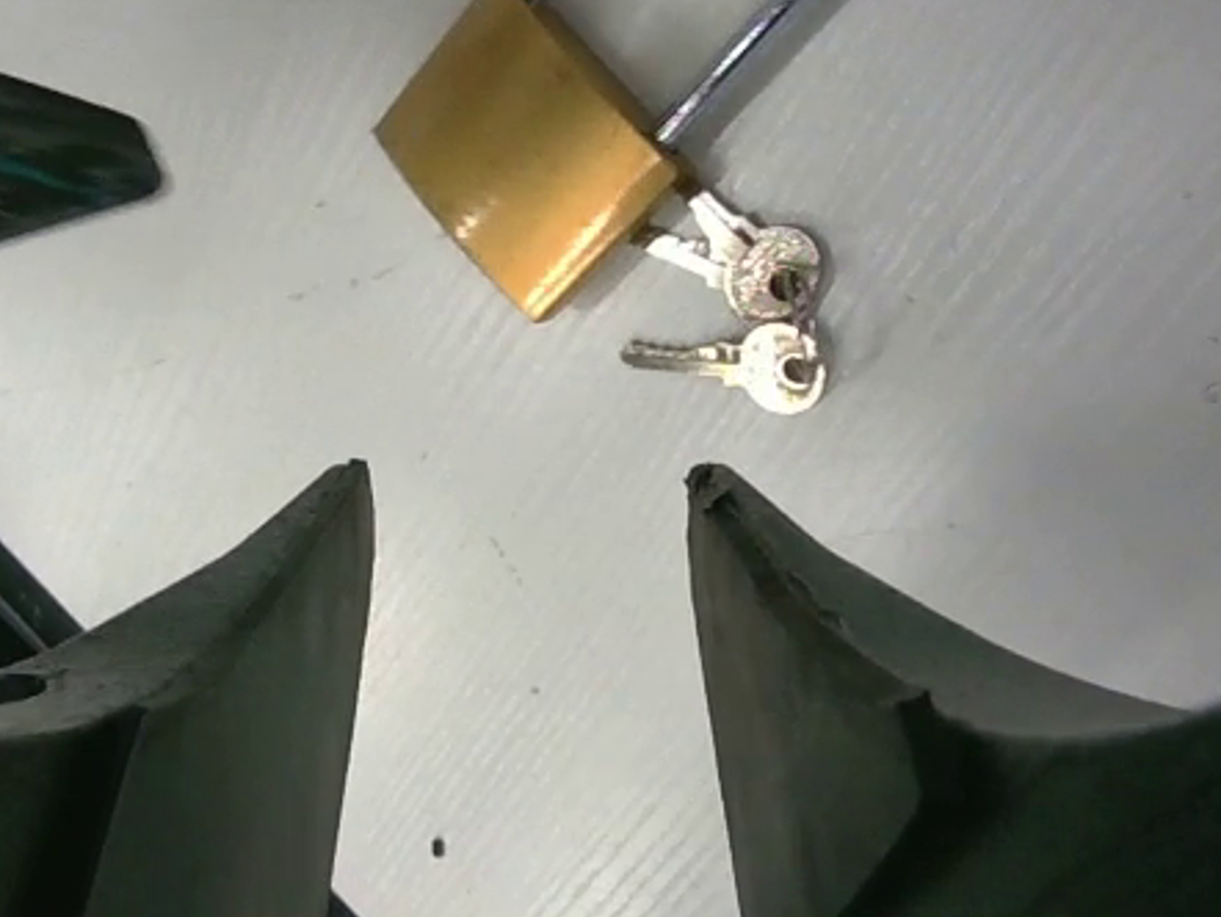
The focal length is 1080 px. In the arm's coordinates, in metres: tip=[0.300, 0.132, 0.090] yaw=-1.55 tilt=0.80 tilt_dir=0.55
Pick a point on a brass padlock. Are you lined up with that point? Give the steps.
Brass padlock: pixel (517, 136)
Going straight down, the gripper lands at: (717, 367)
Offset right in the image ≈ -0.039 m
Offset up in the image ≈ 0.046 m
Image right, in the arm's axes = (cos(yaw), sin(yaw)) = (cos(-1.55), sin(-1.55)) = (0.021, -1.000)
Image up, in the arm's axes = (-sin(yaw), cos(yaw)) = (1.000, 0.021)
Move = offset right · image right + offset up · image up = -0.039 · (0.021, -1.000) + 0.046 · (1.000, 0.021) = (0.045, 0.040) m
Goal = tip + move = (0.300, 0.132) + (0.045, 0.040) = (0.345, 0.172) m
Length of the move = √(0.045² + 0.040²) = 0.060 m
Lined up (within 0.02 m)? 0.060 ≥ 0.02, so no
